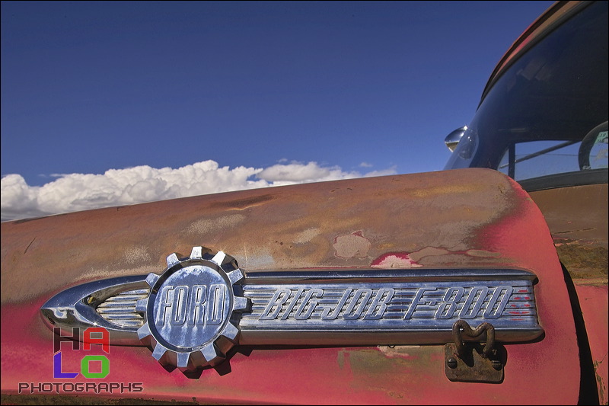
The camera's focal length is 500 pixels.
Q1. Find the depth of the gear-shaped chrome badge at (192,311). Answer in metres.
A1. The distance from the camera to the gear-shaped chrome badge at (192,311) is 0.466 metres.

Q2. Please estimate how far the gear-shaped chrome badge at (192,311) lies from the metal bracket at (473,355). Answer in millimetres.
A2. The distance of the gear-shaped chrome badge at (192,311) from the metal bracket at (473,355) is about 255 millimetres.

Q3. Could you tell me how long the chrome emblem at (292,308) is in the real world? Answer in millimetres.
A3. In the real world, the longest dimension of the chrome emblem at (292,308) is about 452 millimetres.

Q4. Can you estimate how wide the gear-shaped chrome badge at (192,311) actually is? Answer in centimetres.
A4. The gear-shaped chrome badge at (192,311) measures 11.5 centimetres across.

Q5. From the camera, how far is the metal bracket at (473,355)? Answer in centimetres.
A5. Looking through the camera, the metal bracket at (473,355) is about 43.8 centimetres away.

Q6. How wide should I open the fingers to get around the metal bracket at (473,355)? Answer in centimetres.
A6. A gripper closing on the metal bracket at (473,355) needs an opening of about 5.9 centimetres.

